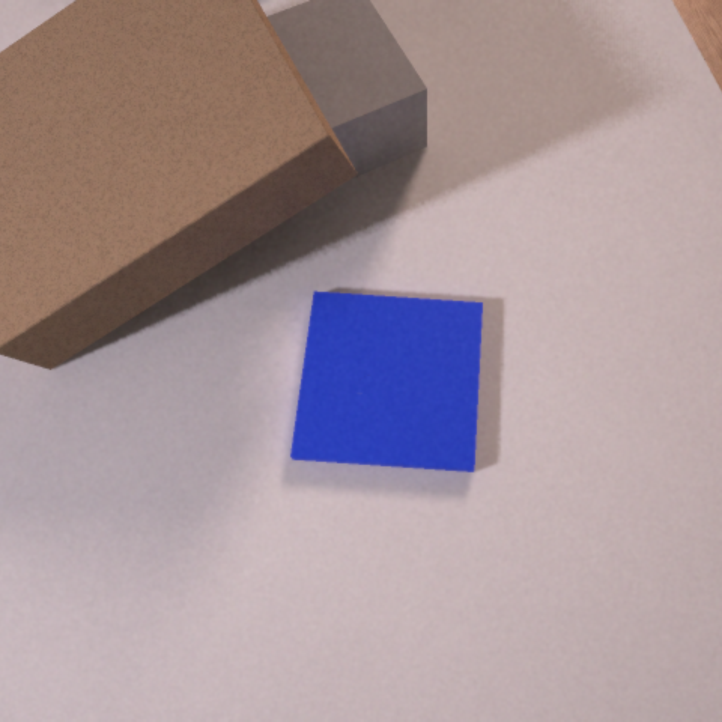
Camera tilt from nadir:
22 degrees
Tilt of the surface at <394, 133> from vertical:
0 degrees
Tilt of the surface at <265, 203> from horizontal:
90 degrees
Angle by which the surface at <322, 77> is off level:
0 degrees
